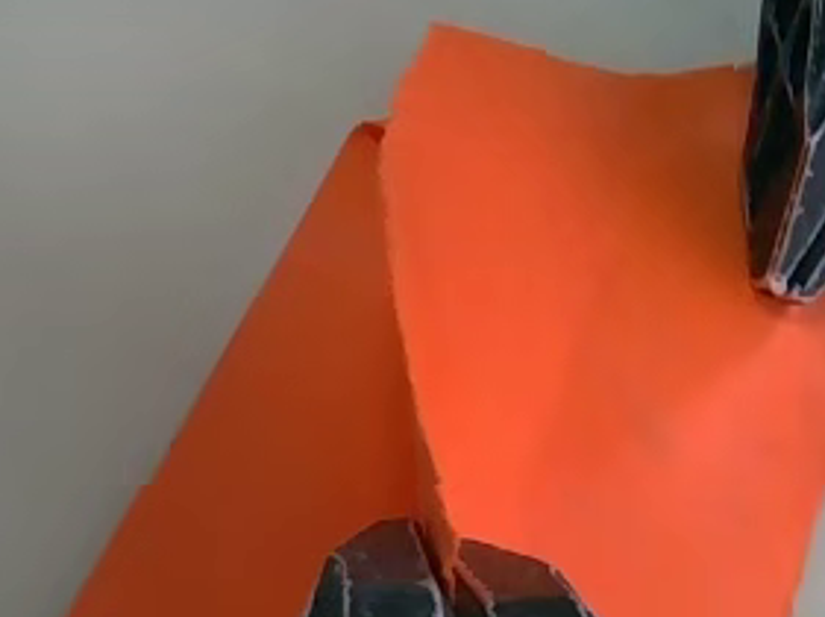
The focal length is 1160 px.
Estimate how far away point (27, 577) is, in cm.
12.9
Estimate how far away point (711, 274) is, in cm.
14.3
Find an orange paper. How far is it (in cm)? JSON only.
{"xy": [576, 304], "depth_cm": 13.8}
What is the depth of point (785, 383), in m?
0.14
